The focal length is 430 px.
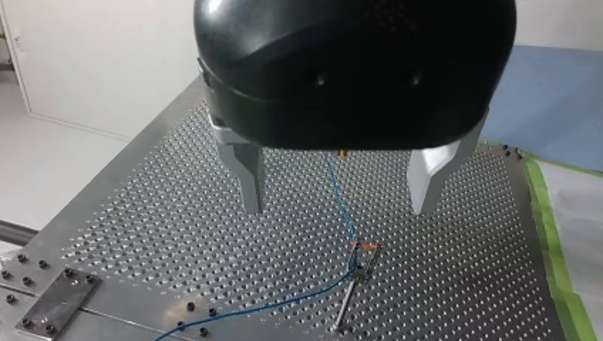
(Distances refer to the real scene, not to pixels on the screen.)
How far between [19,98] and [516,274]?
7.463ft

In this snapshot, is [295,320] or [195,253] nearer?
[295,320]

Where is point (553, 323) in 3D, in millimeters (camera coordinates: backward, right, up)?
(-658, 376, -212)

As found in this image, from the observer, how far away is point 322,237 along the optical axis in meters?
0.719

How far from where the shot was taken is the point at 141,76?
5.643ft

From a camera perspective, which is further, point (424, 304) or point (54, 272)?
point (424, 304)

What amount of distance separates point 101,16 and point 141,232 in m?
1.266

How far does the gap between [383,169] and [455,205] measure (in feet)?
0.525

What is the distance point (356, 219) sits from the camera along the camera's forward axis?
0.769m

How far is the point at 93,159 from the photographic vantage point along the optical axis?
72.05 inches

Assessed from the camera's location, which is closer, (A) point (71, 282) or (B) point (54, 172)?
(A) point (71, 282)

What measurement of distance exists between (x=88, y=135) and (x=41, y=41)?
42.3 centimetres

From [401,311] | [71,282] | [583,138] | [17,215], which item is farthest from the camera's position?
[17,215]

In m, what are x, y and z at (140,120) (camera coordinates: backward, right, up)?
(-1.864, -0.715, 0.275)

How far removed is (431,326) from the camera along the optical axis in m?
0.617

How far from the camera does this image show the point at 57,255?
608 millimetres

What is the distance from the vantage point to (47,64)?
1.787 m

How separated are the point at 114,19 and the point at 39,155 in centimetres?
66.1

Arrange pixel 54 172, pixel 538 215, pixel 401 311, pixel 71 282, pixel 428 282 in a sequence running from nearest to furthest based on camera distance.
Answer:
1. pixel 71 282
2. pixel 401 311
3. pixel 428 282
4. pixel 538 215
5. pixel 54 172

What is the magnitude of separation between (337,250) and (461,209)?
0.292 meters

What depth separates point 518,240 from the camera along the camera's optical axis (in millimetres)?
797

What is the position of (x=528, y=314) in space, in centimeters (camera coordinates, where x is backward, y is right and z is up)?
(-66.3, 33.9, -20.0)

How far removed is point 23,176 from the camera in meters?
1.689
